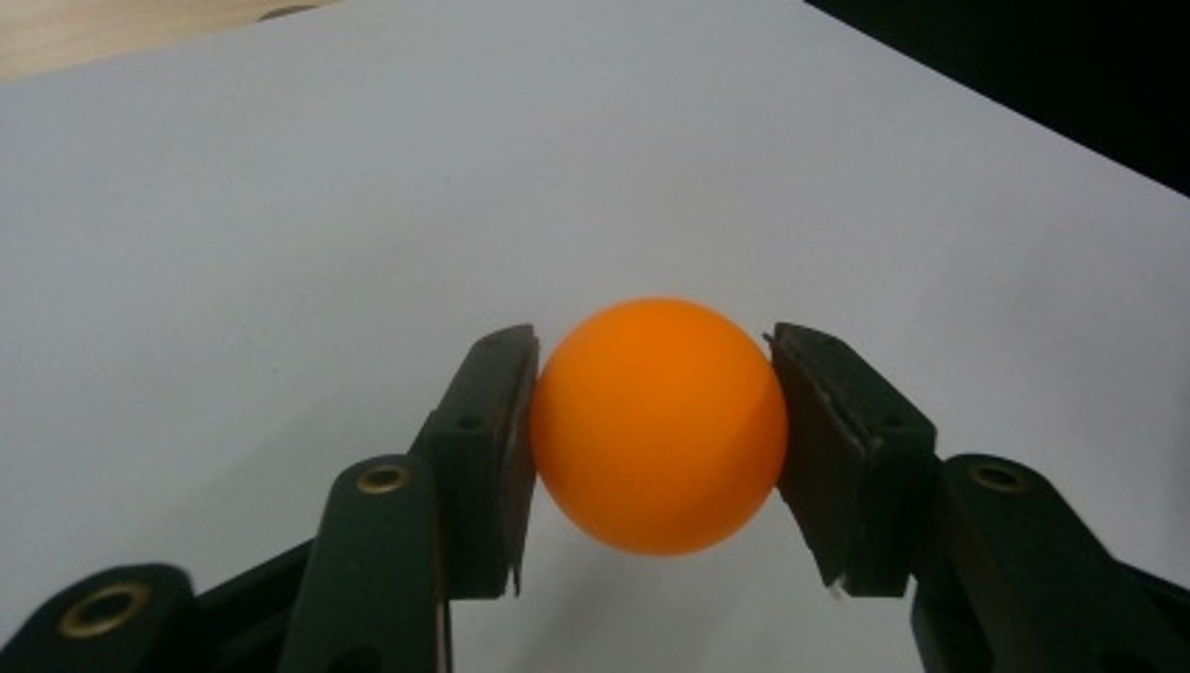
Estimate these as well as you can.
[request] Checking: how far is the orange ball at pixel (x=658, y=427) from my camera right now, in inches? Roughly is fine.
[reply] Approx. 3 inches
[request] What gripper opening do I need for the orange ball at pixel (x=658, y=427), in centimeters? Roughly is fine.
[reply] Approx. 4 centimeters
